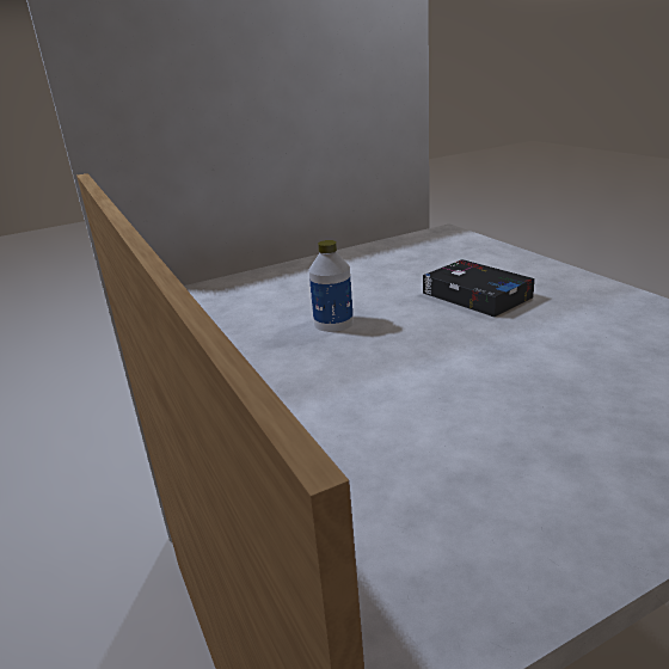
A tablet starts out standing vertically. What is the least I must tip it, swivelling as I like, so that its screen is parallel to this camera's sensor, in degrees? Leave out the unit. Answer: 26
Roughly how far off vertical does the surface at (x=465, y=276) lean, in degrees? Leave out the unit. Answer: 90
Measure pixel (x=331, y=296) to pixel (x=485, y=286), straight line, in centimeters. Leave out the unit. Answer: 27
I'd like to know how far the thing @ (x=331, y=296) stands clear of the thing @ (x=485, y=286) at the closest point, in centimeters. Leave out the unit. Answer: 16
